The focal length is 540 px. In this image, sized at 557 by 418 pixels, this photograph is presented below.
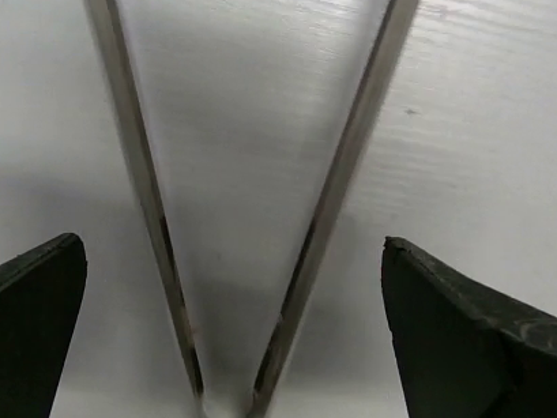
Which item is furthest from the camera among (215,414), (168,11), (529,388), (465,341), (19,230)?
(215,414)

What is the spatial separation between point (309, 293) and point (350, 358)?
29mm

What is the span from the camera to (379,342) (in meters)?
0.186

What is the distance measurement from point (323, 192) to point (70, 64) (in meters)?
0.084

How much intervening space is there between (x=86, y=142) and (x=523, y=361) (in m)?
0.130

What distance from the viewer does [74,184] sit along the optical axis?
162 millimetres

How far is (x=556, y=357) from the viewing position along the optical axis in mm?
68

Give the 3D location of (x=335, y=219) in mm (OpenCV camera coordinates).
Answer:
(18, 3, 169)

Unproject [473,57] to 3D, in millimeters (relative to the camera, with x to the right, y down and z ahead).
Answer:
(55, -43, 153)

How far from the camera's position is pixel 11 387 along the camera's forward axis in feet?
0.343

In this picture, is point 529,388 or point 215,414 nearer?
point 529,388

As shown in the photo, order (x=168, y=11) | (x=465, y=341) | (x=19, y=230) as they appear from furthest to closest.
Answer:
(x=19, y=230) → (x=168, y=11) → (x=465, y=341)

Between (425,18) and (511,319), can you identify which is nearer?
(511,319)

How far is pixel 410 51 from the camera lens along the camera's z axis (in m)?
0.152

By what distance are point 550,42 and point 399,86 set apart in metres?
0.044

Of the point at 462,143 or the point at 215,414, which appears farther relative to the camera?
the point at 215,414

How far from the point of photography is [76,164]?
16.0cm

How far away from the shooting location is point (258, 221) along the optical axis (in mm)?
169

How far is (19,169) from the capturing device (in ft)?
0.525

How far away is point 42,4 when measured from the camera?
14.4 centimetres

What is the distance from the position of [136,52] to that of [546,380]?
12.8 centimetres

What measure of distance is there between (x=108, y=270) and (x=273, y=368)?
0.066 meters

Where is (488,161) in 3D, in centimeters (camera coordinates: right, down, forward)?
(6.3, -1.5, 16.4)
